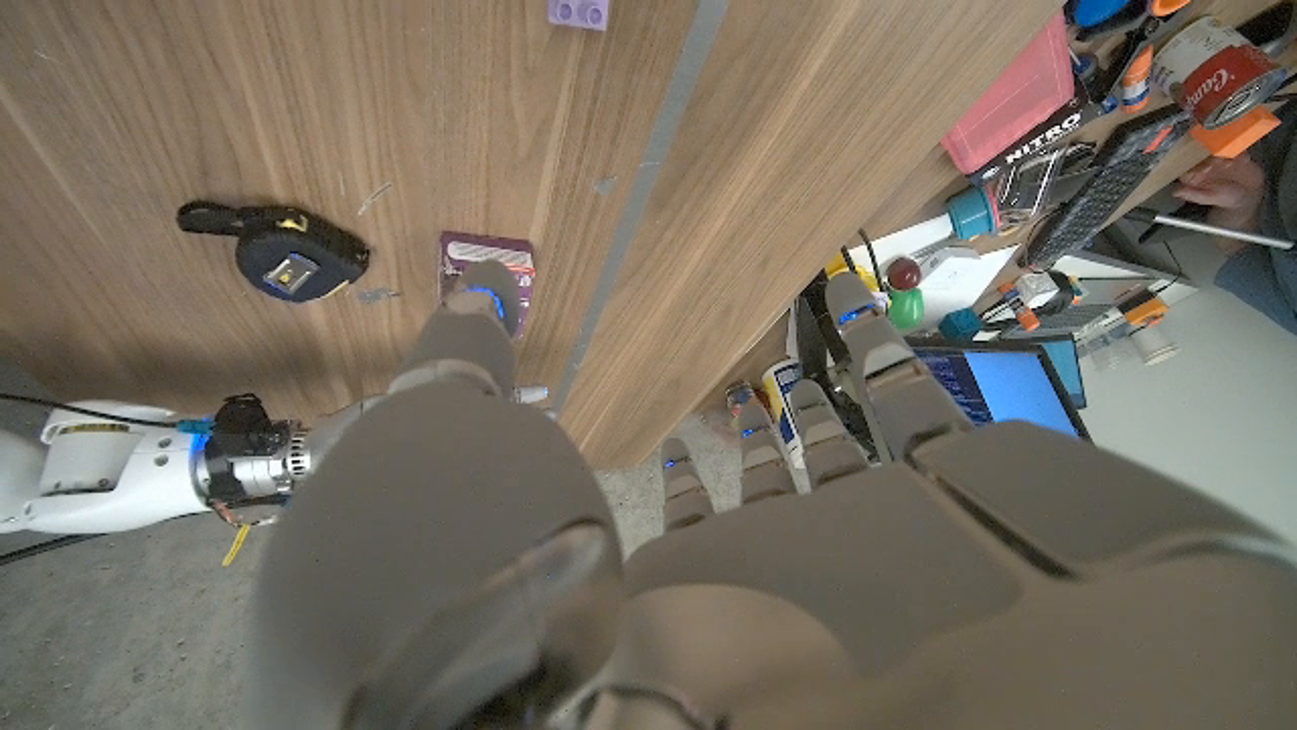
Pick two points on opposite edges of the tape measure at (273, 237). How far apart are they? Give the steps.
True size ≈ 5.9 cm
Opposite edges: (251, 282), (289, 205)
Apparent size = √((289 - 251)² + (282 - 205)²) = 86 px
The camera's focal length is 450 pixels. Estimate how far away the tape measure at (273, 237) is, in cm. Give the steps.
Distance from the camera = focal length × true size / apparent size = 450 × 5.9 / 86 = 30.9 cm
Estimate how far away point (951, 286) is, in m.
0.915
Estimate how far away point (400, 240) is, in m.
0.364
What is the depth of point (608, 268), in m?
0.450
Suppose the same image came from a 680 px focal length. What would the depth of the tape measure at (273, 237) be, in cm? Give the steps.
Distance from the camera = focal length × true size / apparent size = 680 × 5.9 / 86 = 46.7 cm
